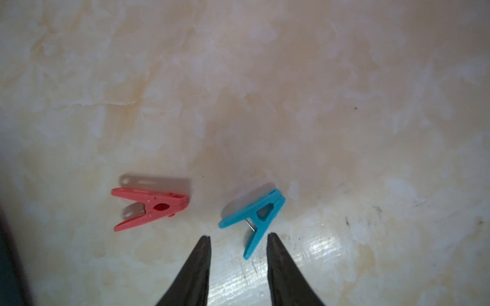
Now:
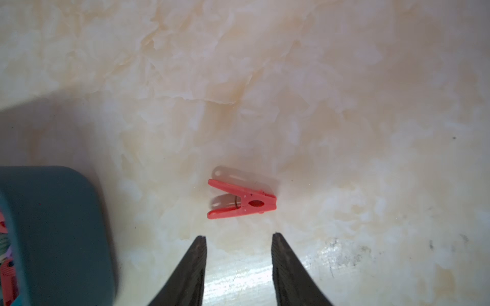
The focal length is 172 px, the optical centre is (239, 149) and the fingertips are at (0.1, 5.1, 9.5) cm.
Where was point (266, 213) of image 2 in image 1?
[177, 216]
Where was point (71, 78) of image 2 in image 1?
out of view
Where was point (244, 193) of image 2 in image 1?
[148, 198]
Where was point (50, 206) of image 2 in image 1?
out of view
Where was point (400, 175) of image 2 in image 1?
[308, 154]
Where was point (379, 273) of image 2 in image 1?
[301, 259]
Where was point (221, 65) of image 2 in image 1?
[117, 64]
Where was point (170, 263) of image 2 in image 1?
[88, 286]
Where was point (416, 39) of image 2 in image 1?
[308, 12]
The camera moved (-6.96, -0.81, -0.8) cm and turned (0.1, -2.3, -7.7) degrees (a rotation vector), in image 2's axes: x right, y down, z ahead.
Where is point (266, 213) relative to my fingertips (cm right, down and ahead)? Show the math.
In image 1: (177, 216)
Lens distortion: small
Without the rotation = (177, 216) rotated by (-0.1, 2.3, 7.7) degrees = (176, 207)
Shift in x = 176 - 266 = -90 px
Pixels from centre = 176 - 239 = -63 px
Depth = (focal length × move right - pixels from centre × move ahead) / shift = (172 × (-6.96) - (-63) × (-0.8)) / (-90) = (-1197.12 - 50.4) / (-90) = -1247.52 / (-90) = 13.9 cm
Right of the camera ≈ 2.1 cm
Down from the camera ≈ 4.9 cm
Offset = (right, down, depth) - fingertips = (2.1, 4.9, 13.9) - (0.1, 5.1, 9.5) = (2.0, -0.2, 4.4) cm
Between the fingers? no
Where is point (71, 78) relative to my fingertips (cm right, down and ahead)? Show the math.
In image 1: out of view, so can't triangulate
Depth by eye ≈ 17.2 cm
Right of the camera ≈ -17.0 cm
Down from the camera ≈ -6.6 cm
Offset = (right, down, depth) - fingertips = (-17.0, -6.6, 17.2) - (0.1, 5.1, 9.5) = (-17.1, -11.7, 7.7) cm
Between the fingers? no
